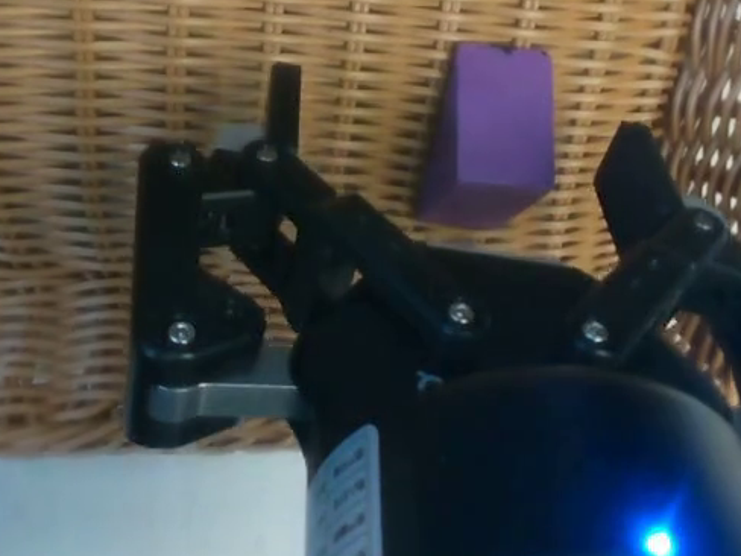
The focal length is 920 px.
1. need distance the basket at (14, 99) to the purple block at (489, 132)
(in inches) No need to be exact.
5 inches
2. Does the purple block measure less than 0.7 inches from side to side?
nope
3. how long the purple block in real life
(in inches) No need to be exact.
2 inches
